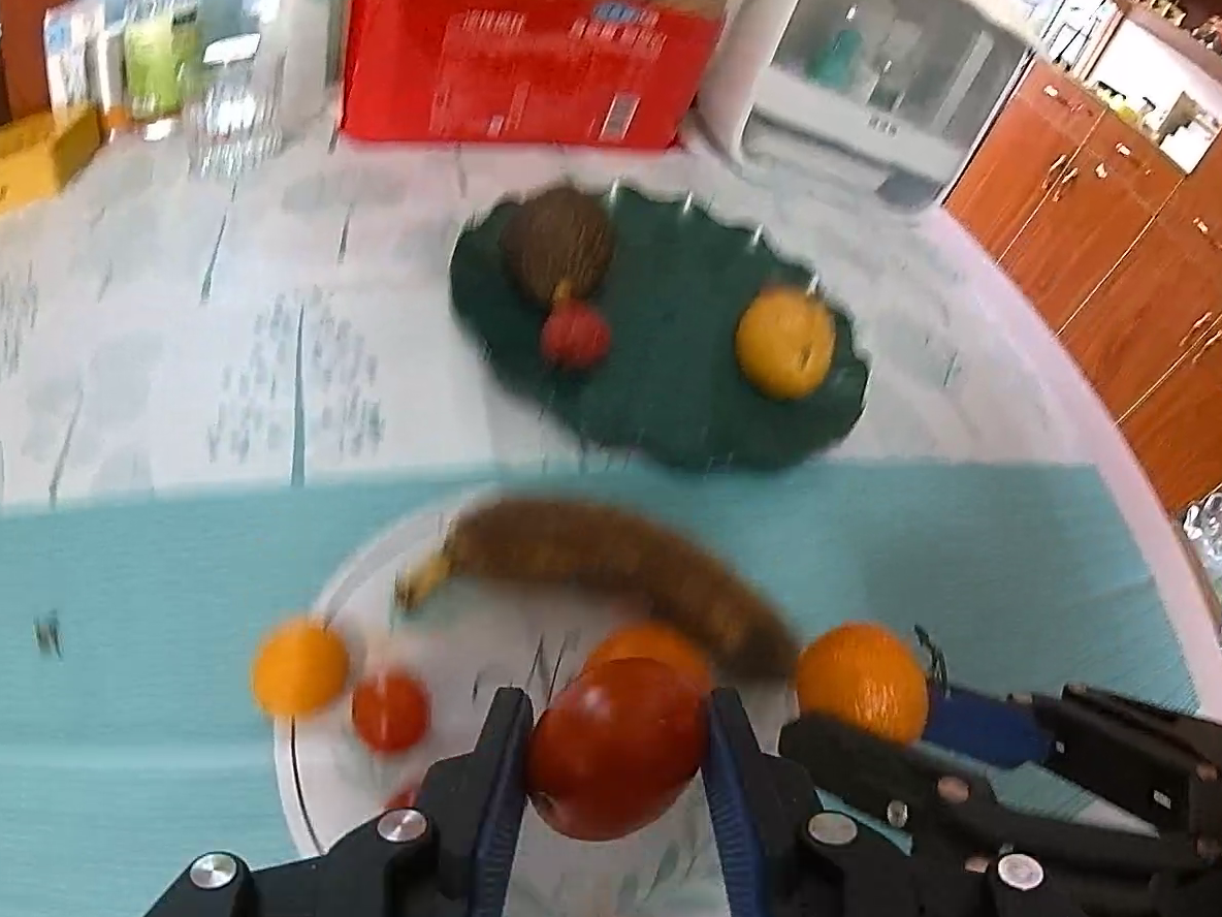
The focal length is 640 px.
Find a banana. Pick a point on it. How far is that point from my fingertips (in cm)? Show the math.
Where the fingertips would meet: pixel (604, 713), depth ~ 13.1 cm
Banana: pixel (526, 540), depth ~ 22.6 cm
Ahead = object depth - fingertip depth = 22.6 - 13.1 = 9.5 cm
Right of the fingertips ~ -2.8 cm
Down from the fingertips ~ -3.7 cm
Distance = sqrt(ahead**2 + right**2 + down**2) = sqrt(9.5**2 + (-2.8)**2 + (-3.7)**2) = 10.6 cm
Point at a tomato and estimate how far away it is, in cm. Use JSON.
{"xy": [618, 745], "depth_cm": 10.3}
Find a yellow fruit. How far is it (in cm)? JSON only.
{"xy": [859, 675], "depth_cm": 14.5}
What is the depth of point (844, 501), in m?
0.317
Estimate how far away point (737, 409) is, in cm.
32.0
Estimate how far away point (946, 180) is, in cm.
48.5
